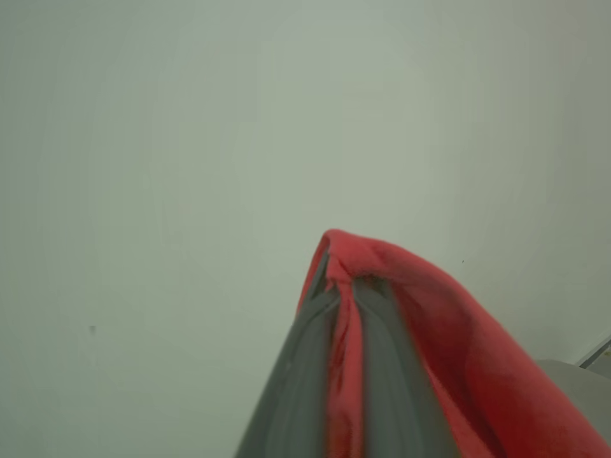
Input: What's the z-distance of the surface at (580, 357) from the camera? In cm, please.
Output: The surface at (580, 357) sits about 81.0 cm away.
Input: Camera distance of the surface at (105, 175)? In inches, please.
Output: I'd estimate 14.9 in.
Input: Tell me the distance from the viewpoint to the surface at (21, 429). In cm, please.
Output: Estimated at 35.1 cm.
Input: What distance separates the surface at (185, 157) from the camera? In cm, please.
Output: I'd say 40.8 cm.
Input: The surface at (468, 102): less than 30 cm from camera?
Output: no
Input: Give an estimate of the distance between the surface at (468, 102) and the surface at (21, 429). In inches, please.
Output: Around 32.8 in.
